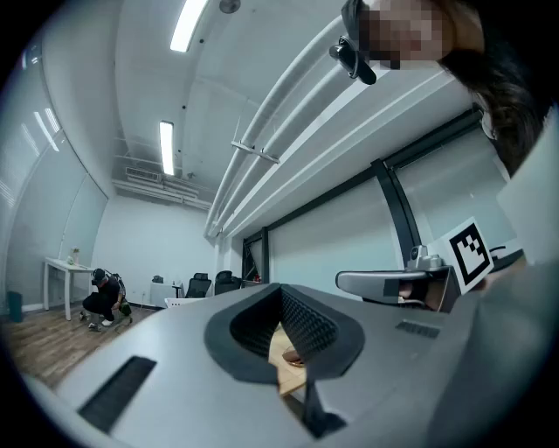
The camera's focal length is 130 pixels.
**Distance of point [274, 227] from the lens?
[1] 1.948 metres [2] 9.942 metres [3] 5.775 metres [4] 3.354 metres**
[1]

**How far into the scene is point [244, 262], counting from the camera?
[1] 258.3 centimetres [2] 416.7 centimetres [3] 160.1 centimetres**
[1]

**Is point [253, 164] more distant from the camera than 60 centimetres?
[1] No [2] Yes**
[2]

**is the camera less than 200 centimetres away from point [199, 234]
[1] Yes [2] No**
[2]

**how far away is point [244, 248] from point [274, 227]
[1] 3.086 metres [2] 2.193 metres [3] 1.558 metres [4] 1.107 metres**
[4]

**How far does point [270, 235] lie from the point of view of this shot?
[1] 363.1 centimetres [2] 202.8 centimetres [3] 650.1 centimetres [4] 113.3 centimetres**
[2]

